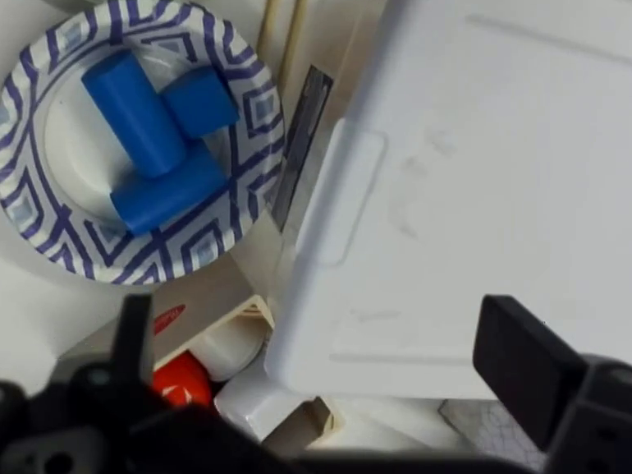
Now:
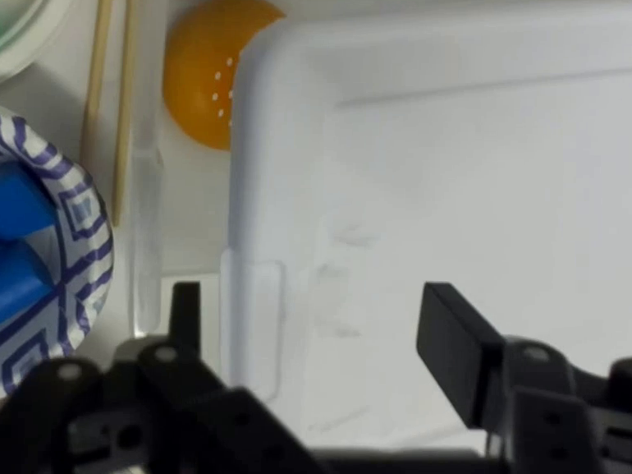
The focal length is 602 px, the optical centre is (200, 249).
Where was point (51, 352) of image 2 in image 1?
[223, 238]
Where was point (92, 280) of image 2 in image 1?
[264, 172]
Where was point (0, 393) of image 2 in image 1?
[180, 272]
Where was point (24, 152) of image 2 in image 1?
[226, 51]
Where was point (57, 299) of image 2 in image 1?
[227, 192]
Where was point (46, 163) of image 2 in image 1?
[242, 63]
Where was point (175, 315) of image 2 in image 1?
on the gripper
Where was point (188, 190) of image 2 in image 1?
hidden
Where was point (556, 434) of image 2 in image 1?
on the gripper
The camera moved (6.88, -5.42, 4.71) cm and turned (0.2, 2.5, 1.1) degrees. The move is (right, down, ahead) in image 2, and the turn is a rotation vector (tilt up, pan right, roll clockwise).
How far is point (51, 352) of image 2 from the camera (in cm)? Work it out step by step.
In image 1: (223, 238)
Lens distortion: small
Without the rotation = (223, 238) rotated by (-0.2, -2.5, -1.1) degrees = (197, 240)
Disparity in x = 197 − 51 = 146 px
Pixels from centre = 197 − 200 = -3 px
Depth = (focal length × move right − pixels from centre × move ahead) ÷ disparity = (602 × 6.88 − (-3) × 4.71) ÷ 146 = (4141.76 − (-14.13)) ÷ 146 = 4155.89 ÷ 146 = 28.5 cm
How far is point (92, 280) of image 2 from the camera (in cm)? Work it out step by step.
In image 1: (264, 172)
Lens distortion: small
Without the rotation = (264, 172) rotated by (-0.2, -2.5, -1.1) degrees = (236, 173)
Disparity in x = 236 − 92 = 144 px
Pixels from centre = 236 − 200 = 36 px
Depth = (focal length × move right − pixels from centre × move ahead) ÷ disparity = (602 × 6.88 − 36 × 4.71) ÷ 144 = (4141.76 − 169.56) ÷ 144 = 3972.2 ÷ 144 = 27.6 cm
